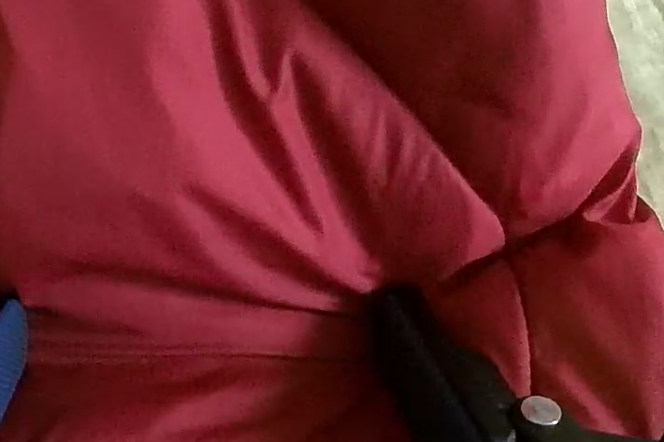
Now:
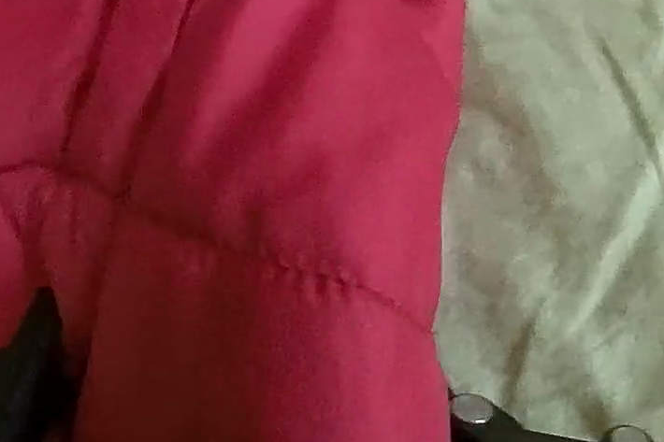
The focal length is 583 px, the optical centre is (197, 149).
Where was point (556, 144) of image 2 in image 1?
out of view
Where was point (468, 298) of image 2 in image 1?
out of view
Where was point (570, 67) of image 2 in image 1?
out of view
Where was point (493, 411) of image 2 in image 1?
on the gripper
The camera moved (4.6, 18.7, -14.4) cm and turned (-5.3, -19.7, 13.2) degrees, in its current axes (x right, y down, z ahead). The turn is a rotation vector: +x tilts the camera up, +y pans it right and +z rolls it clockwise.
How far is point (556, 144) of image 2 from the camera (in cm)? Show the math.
Match in image 1: out of view, so can't triangulate
Depth ≈ 12.2 cm
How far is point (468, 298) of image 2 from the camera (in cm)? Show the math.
Match in image 1: out of view, so can't triangulate
Depth ≈ 12.0 cm
